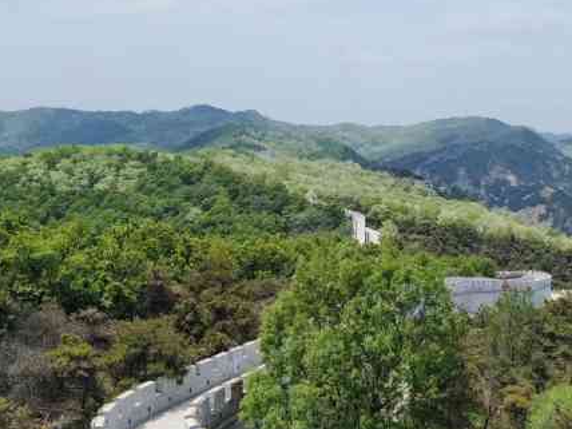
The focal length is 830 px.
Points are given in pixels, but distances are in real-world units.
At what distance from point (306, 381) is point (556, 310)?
27587 millimetres

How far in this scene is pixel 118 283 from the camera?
28328 mm

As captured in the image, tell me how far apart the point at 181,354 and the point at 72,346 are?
9.74 ft

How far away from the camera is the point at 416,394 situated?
19.1m

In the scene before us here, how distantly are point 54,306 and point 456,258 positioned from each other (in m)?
33.9

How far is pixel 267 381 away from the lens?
1937cm

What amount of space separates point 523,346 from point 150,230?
18.0 metres

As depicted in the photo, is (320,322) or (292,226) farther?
(292,226)

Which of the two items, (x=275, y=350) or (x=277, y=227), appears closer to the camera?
(x=275, y=350)

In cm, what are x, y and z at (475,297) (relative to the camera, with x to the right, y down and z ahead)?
(1047, 459, 4540)

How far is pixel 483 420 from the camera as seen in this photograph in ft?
102

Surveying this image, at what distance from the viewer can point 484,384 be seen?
102 ft

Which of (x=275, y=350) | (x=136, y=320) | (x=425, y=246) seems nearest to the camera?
(x=275, y=350)

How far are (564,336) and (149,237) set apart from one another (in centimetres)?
1981

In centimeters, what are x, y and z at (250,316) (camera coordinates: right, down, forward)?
(-122, 354, 2902)

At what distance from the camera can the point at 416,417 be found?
1919 centimetres

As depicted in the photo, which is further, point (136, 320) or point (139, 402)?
point (136, 320)

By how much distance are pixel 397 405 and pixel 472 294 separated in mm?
27003

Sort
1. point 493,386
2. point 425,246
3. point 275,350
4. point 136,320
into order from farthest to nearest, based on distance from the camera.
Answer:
point 425,246 > point 493,386 > point 136,320 > point 275,350

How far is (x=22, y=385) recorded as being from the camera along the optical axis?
2152 centimetres

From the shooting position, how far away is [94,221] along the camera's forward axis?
70.8 m

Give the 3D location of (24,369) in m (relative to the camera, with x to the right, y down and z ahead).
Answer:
(-6.69, 3.98, 21.72)

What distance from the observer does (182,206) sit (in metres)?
78.6
